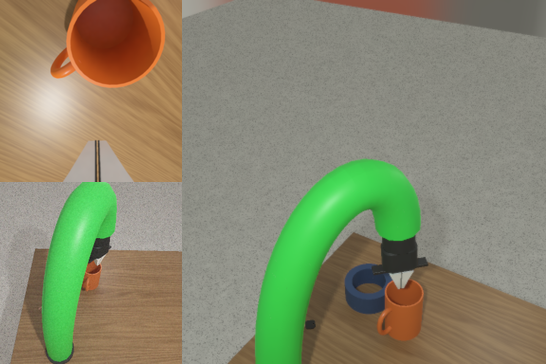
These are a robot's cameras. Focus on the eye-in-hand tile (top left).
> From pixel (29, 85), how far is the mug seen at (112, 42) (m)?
about 0.138 m
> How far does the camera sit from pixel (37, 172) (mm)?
about 393 mm
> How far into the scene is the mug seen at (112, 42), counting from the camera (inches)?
about 9.8 in
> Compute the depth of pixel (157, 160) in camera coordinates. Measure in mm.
about 387 mm
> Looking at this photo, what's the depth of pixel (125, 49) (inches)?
about 8.8 in
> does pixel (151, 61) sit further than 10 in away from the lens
no
